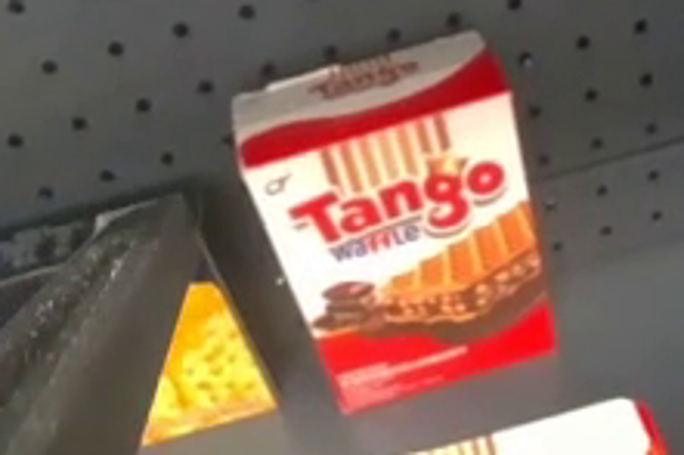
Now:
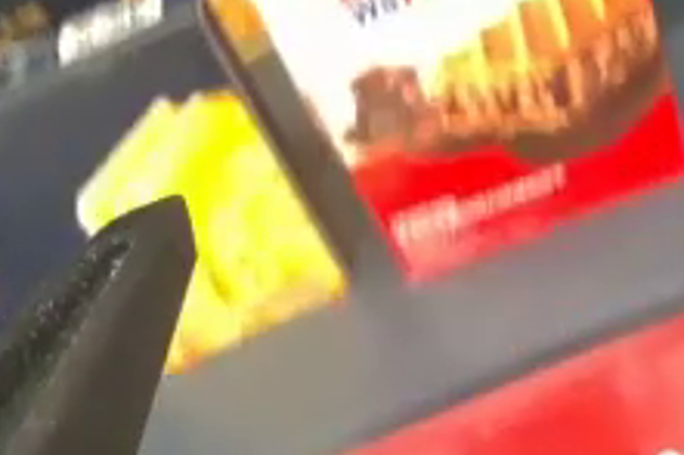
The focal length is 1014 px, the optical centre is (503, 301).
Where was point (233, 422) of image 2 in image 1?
out of view
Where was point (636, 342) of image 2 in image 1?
out of view
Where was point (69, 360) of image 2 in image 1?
on the gripper
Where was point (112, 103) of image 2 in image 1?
out of view
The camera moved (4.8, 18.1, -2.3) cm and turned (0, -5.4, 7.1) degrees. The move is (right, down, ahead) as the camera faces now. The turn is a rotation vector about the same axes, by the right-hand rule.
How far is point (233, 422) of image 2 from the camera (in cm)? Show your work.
In image 1: out of view, so can't triangulate
Depth ≈ 31.0 cm
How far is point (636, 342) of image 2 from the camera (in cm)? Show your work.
In image 1: out of view, so can't triangulate
Depth ≈ 28.7 cm
